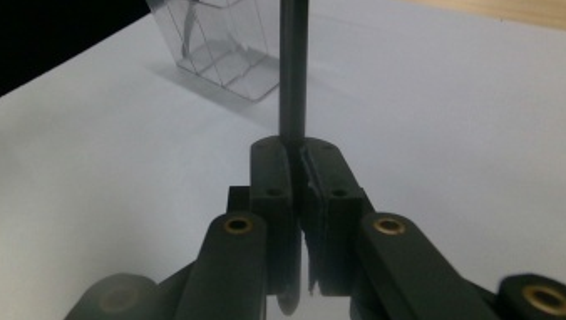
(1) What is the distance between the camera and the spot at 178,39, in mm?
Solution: 317mm.
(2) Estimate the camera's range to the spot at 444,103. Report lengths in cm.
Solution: 25.9cm.
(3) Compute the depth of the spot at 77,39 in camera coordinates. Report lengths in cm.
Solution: 67.5cm.
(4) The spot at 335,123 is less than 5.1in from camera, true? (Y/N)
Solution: N.
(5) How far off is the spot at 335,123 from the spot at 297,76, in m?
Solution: 0.191m.
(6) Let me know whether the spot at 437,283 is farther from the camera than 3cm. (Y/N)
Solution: Y.
